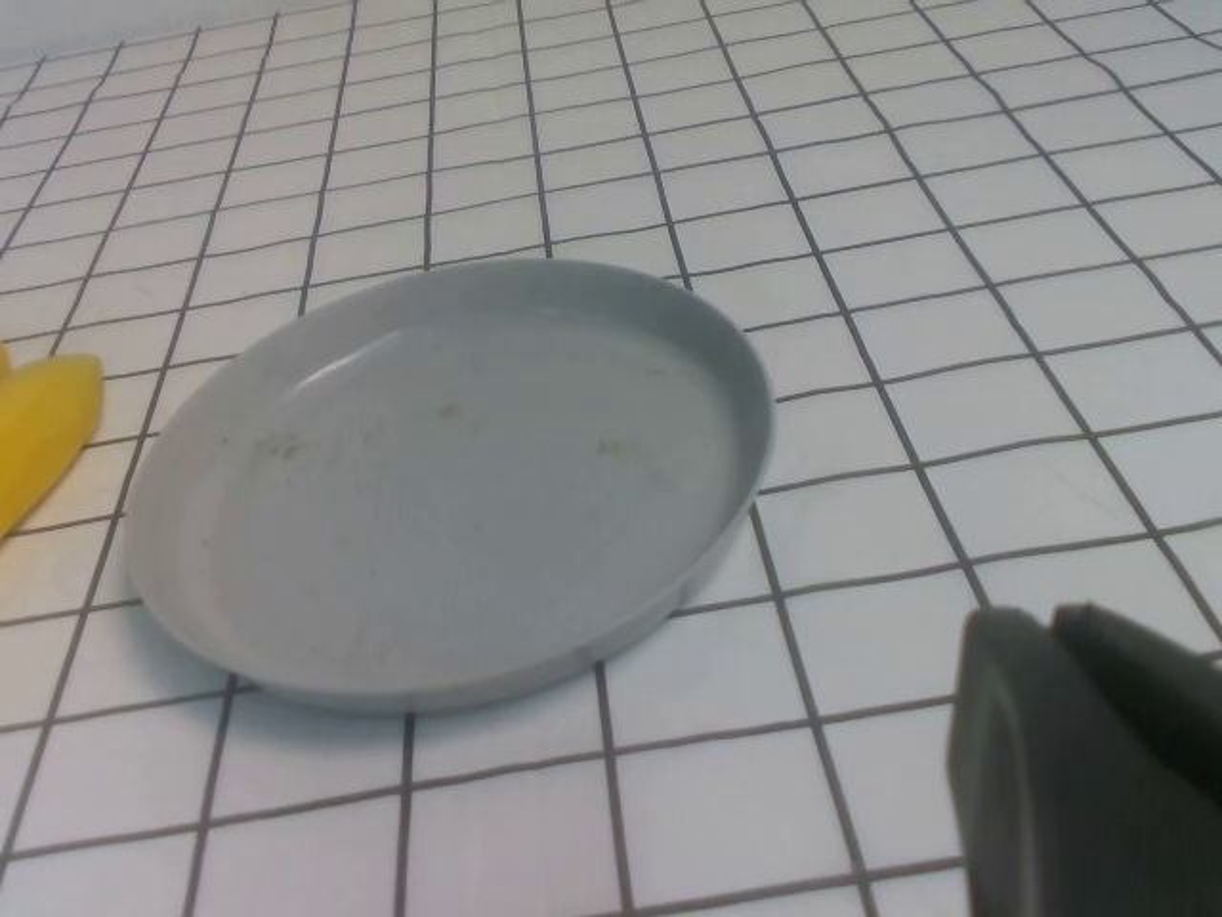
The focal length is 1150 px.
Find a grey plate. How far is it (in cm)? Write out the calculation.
Pixel: (449, 480)
Endpoints: (128, 575), (774, 403)
Apparent span = √((774 - 128)² + (575 - 403)²) = 669 px
Real span ≈ 18.8 cm
Depth = focal length × real span / apparent span = 1150 × 18.8 / 669 = 32.3 cm
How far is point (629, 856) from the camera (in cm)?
25.2
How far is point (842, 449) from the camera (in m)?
0.343
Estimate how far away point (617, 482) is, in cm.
34.2
